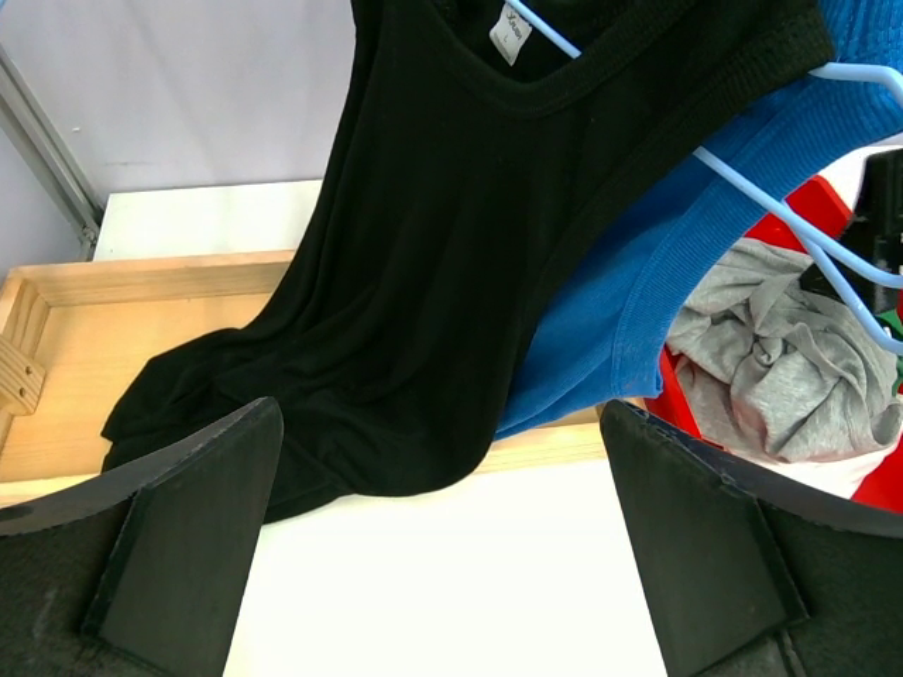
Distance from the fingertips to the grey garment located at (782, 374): 39.1 cm.
